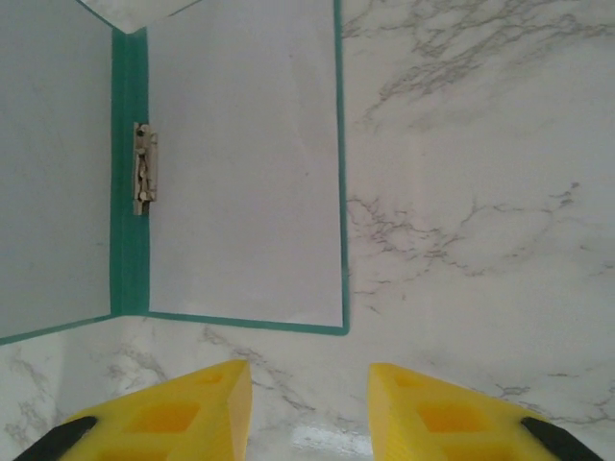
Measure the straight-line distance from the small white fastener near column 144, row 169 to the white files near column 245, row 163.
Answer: 13 centimetres
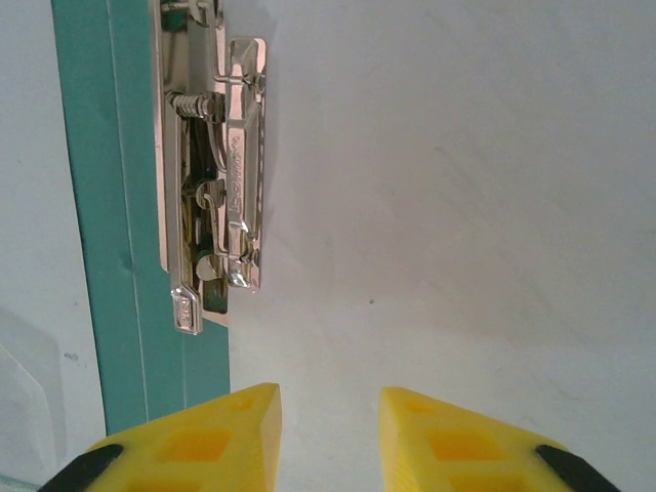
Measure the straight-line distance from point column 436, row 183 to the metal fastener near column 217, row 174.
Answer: 6 centimetres
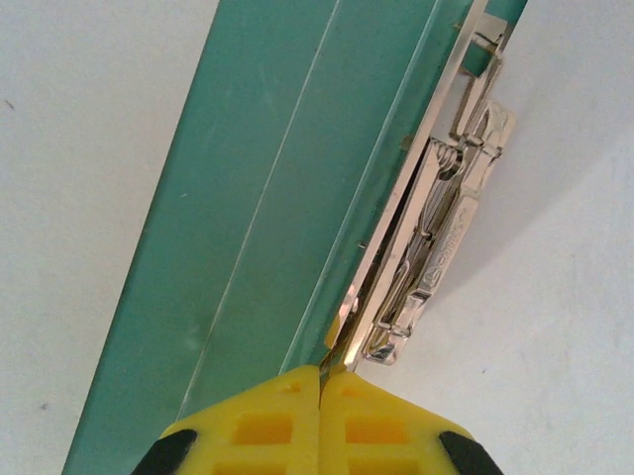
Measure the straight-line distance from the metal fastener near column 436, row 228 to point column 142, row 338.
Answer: 7 centimetres
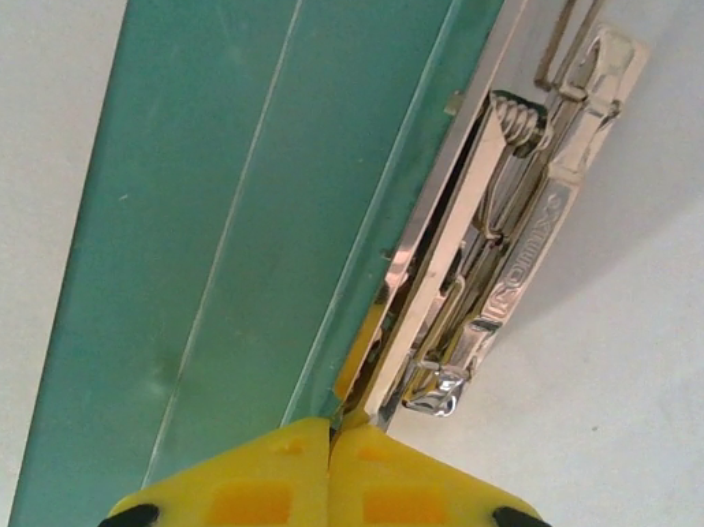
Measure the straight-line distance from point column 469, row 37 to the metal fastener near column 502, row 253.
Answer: 3 centimetres
